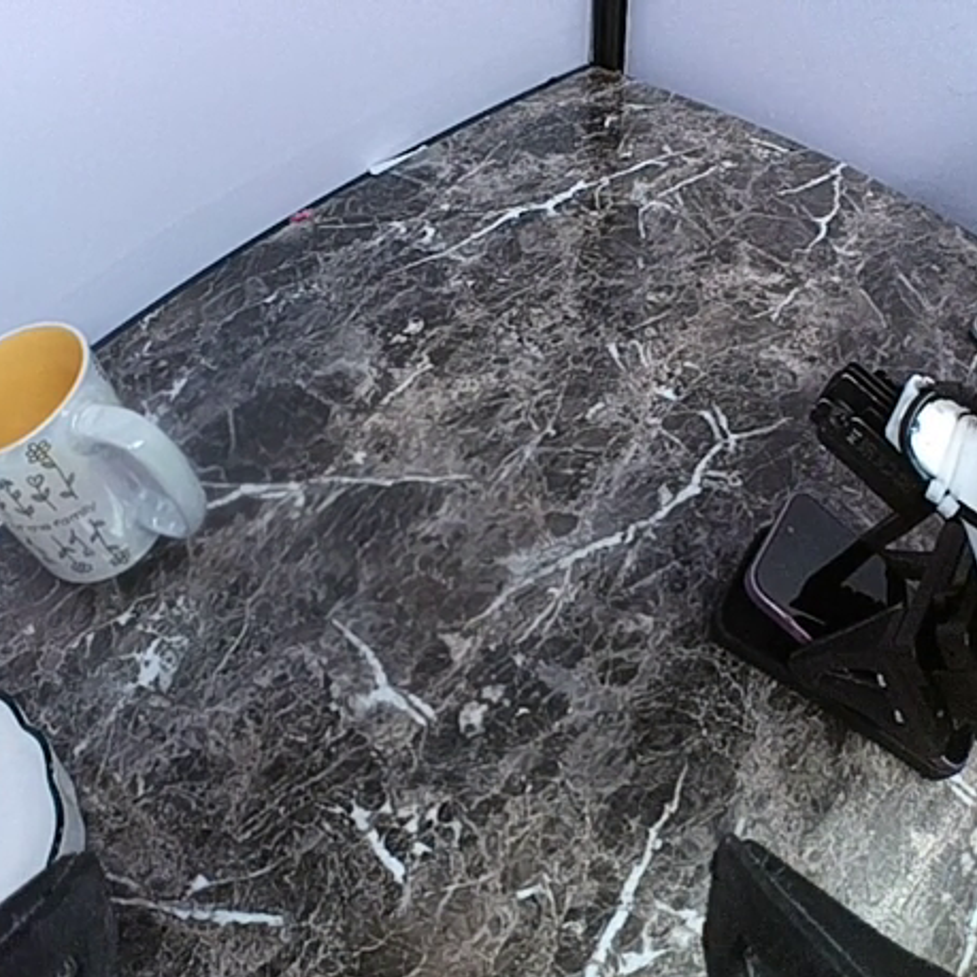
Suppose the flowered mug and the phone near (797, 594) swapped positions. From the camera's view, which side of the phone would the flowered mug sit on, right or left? right
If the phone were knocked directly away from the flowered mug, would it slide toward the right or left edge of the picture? right
